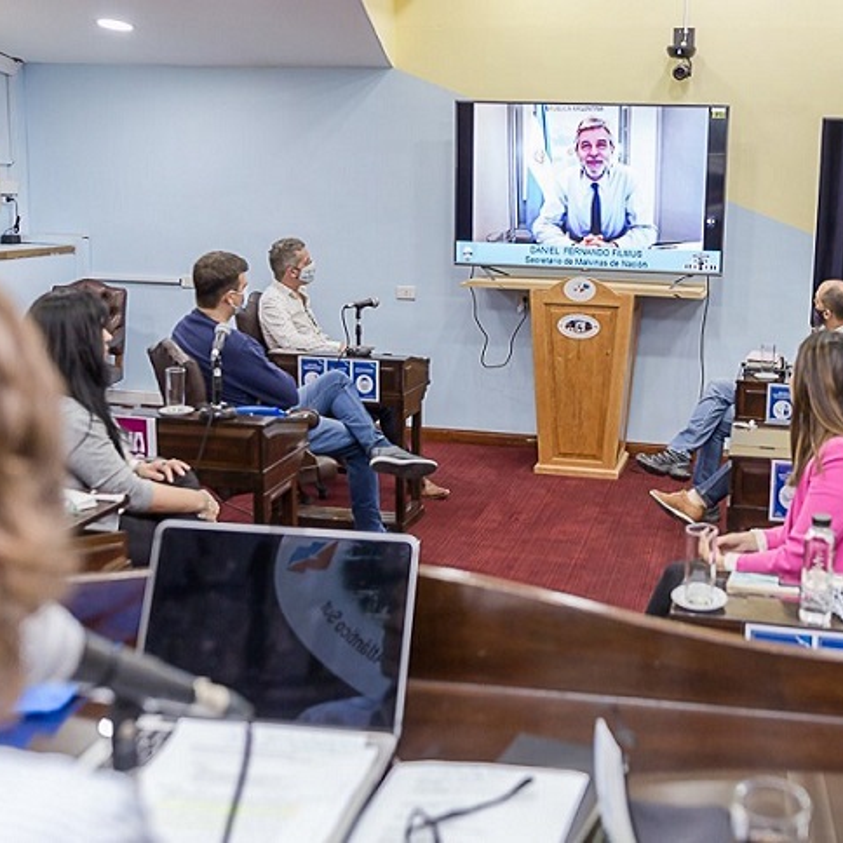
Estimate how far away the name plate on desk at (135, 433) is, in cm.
418.0
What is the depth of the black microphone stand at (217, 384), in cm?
445.7
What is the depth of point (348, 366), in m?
5.65
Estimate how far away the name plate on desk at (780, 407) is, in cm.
533.6
